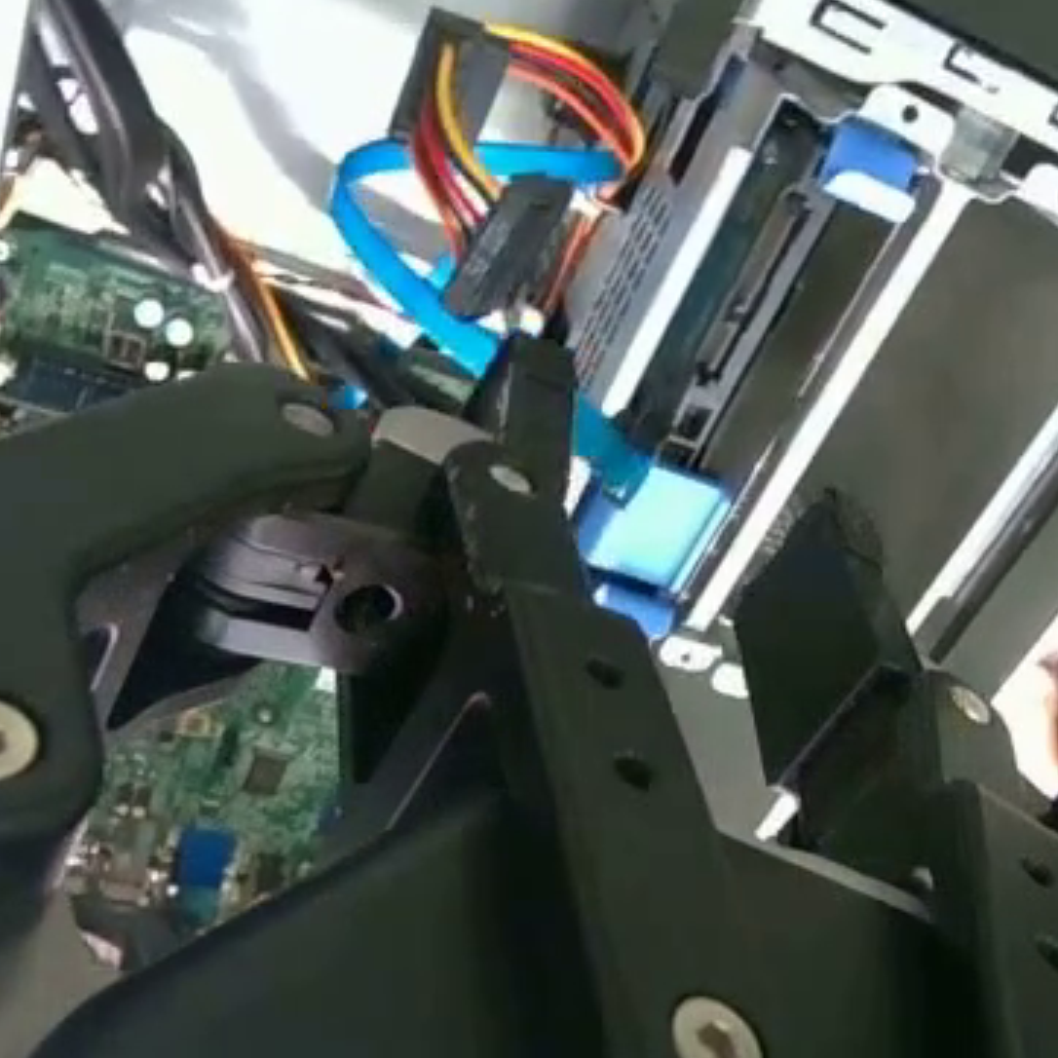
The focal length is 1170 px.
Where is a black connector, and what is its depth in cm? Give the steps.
Pixel: (501, 264)
Endpoints: (475, 313), (543, 177)
Span in pixels = sqrt((543 - 475)**2 + (313 - 177)**2) = 152 px
True span ~ 2.3 cm
Depth = focal length * true span / span in pixels = 1170 * 2.3 / 152 = 17.7 cm
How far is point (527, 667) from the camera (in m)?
0.084
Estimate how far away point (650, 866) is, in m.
0.072
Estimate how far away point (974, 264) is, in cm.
30.2
